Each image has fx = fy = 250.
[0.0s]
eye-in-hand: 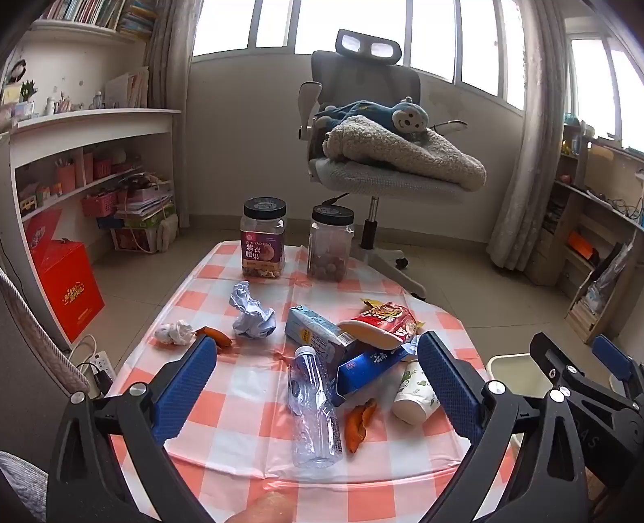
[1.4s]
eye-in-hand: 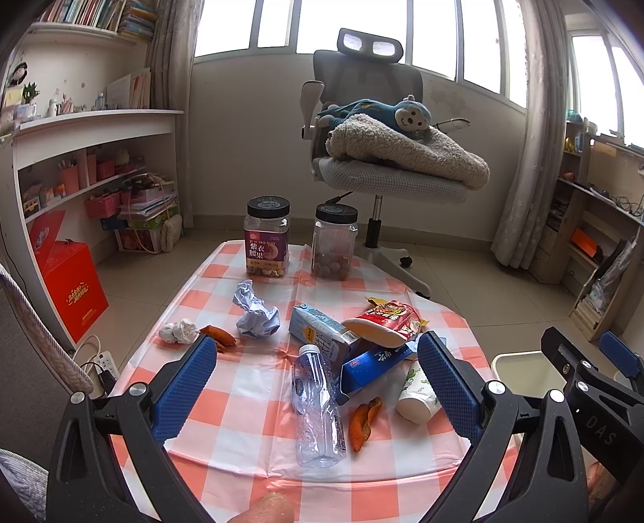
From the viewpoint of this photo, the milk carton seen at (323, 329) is 0.361 m away.
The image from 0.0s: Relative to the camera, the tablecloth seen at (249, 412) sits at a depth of 0.278 m.
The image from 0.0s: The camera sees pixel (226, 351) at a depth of 0.365 m.
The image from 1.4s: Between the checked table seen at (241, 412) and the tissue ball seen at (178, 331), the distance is 0.167 m.
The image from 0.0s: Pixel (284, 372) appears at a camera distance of 0.346 m.
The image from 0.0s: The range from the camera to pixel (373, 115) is 0.659 m.
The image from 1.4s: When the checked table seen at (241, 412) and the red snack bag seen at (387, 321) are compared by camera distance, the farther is the red snack bag.
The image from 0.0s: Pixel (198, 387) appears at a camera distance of 0.084 m.
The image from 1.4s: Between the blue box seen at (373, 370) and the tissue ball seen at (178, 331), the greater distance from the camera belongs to the tissue ball.
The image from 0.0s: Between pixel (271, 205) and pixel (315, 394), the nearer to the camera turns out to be pixel (315, 394).
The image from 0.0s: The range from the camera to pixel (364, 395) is 0.321 m.
